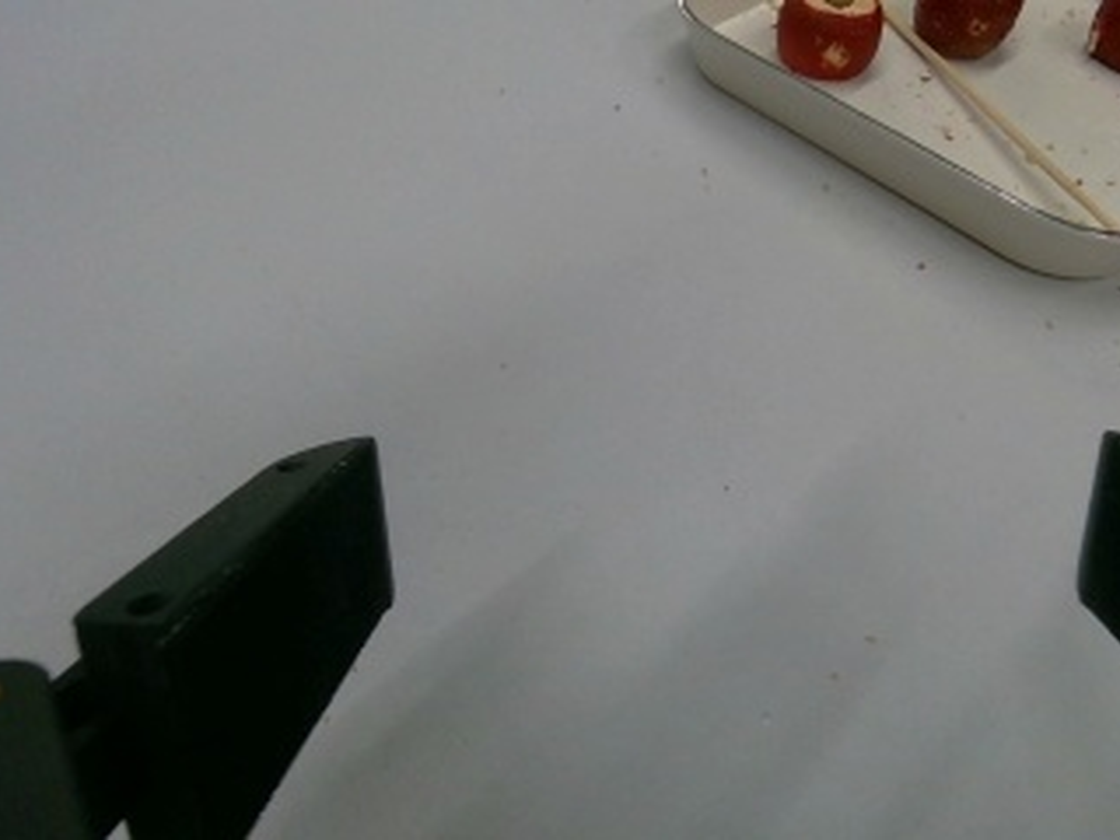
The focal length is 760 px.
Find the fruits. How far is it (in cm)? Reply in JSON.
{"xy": [827, 36], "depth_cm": 20.3}
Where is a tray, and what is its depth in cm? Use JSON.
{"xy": [1034, 239], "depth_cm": 16.6}
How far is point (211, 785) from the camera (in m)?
0.06
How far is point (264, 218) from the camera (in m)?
0.17
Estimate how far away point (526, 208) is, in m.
0.18
